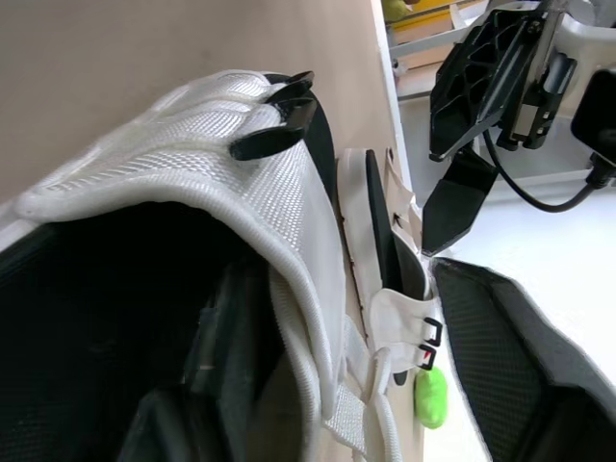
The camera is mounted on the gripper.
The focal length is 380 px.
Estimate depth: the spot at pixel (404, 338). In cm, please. 32.8
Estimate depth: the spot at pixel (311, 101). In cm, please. 10.3
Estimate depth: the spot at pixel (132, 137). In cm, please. 9.1
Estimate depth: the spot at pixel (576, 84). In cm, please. 16.4
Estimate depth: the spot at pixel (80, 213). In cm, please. 7.3
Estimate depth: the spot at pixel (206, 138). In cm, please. 8.2
